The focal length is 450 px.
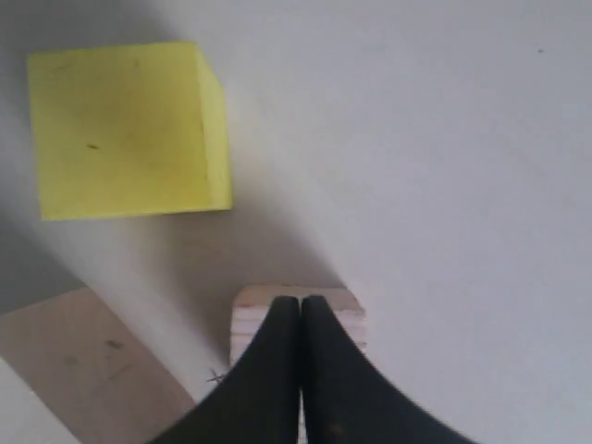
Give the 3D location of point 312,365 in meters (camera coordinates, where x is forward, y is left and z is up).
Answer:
(0.089, -0.003, -0.031)

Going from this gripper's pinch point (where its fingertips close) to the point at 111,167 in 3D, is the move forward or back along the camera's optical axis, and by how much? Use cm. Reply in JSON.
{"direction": "forward", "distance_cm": 4.1}

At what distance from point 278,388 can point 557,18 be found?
9.49 inches

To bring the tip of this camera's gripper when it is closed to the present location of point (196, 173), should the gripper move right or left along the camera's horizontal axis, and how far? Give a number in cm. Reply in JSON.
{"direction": "left", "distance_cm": 3.6}

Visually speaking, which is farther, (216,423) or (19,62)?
(19,62)

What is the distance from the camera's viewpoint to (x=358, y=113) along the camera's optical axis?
0.746ft

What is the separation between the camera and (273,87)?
228mm

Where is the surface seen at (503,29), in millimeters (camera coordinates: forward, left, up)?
(231, -105, 88)

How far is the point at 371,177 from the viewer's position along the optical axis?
0.740 feet

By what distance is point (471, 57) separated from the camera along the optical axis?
0.753 feet

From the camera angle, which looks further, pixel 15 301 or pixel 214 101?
pixel 15 301

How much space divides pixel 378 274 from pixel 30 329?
0.489 ft

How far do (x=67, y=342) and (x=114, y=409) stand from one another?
0.106ft

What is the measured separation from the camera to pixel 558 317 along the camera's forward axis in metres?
0.221

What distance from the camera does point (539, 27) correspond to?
0.231 metres

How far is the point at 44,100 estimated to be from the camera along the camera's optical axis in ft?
0.534

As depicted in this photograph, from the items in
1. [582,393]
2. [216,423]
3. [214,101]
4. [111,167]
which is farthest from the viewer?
[582,393]

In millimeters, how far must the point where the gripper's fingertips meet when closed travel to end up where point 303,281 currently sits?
103

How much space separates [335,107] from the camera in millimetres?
227

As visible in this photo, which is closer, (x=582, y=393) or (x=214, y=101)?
(x=214, y=101)

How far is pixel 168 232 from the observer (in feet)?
0.735

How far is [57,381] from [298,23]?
0.188 m

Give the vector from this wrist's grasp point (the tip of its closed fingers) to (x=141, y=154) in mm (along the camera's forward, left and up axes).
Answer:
(41, 55, 51)

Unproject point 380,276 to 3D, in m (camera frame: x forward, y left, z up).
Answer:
(0.223, -0.042, -0.035)

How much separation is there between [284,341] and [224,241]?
0.449ft

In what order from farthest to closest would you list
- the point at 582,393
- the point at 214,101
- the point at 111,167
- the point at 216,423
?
the point at 582,393 → the point at 214,101 → the point at 111,167 → the point at 216,423

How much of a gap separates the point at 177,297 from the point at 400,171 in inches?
4.95
